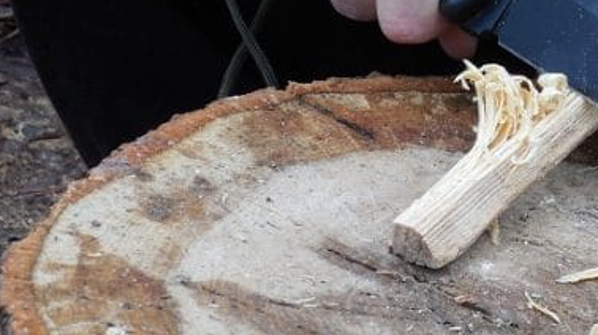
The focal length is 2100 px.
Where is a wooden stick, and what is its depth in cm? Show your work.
Position in the image: (488, 187)
Edge pixels: (396, 253), (597, 106)
Size in the image = √((597 − 396)² + (253 − 106)²) = 249 px
True size ≈ 9.1 cm
Distance from the camera = focal length × true size ÷ size in the image = 2100 × 9.1 ÷ 249 = 76.7 cm
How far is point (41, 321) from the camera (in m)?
0.69
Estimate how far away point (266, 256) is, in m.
0.74
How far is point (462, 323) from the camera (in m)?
0.73
